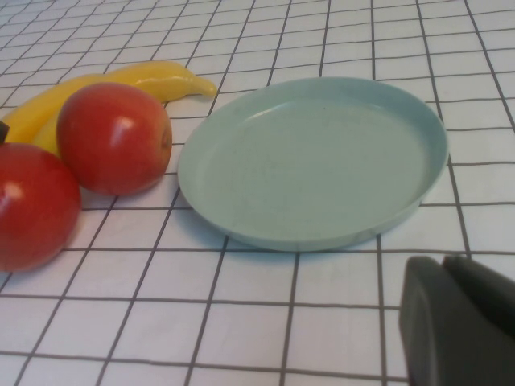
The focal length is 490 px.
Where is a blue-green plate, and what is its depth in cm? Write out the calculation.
Pixel: (314, 161)
Endpoints: (179, 178), (448, 150)
Apparent size = sqrt((448 - 179)^2 + (178 - 150)^2) = 270 px
Physical size: about 18.8 cm
Distance = focal length * physical size / apparent size = 490 * 18.8 / 270 = 34.1 cm
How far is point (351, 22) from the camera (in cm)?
54.6
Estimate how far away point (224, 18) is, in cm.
62.9
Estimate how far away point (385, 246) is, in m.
0.30
